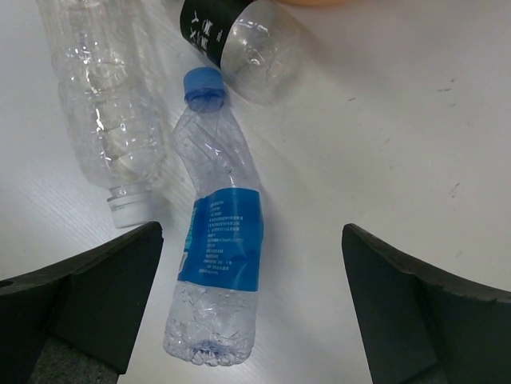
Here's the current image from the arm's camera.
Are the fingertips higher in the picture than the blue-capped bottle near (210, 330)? Yes.
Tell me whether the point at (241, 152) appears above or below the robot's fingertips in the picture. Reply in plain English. In the picture, the point at (241, 152) is above the robot's fingertips.
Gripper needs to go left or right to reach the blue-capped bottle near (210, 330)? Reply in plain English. The blue-capped bottle near (210, 330) is positioned to the gripper's left.
